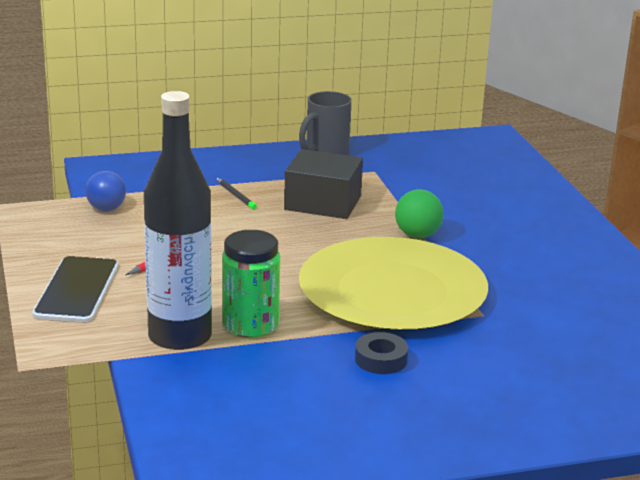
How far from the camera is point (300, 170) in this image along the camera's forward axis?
184.9 cm

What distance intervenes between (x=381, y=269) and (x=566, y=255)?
0.857ft

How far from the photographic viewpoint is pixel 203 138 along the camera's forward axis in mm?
2225

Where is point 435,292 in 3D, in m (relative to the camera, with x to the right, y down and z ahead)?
(0.147, 0.067, 1.668)

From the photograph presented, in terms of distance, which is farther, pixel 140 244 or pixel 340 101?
pixel 340 101

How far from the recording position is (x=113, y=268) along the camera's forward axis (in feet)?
5.541

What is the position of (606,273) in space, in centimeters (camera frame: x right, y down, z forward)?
(37.9, 4.4, 173.8)

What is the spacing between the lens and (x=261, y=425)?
140.7 cm

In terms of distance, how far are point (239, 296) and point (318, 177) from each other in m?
0.352

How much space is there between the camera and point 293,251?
176.4cm

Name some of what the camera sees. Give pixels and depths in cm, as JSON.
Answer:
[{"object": "bottle", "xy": [178, 237], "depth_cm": 146.8}, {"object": "plate", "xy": [393, 282], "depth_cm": 168.8}]

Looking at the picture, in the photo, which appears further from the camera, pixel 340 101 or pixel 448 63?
pixel 448 63

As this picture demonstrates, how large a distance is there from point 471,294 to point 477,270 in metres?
0.060

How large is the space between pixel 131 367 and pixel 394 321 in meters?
0.320

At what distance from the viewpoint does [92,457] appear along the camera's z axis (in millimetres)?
2460

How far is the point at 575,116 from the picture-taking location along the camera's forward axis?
185.06 inches

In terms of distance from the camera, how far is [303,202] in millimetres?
1861

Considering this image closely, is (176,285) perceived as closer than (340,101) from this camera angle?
Yes
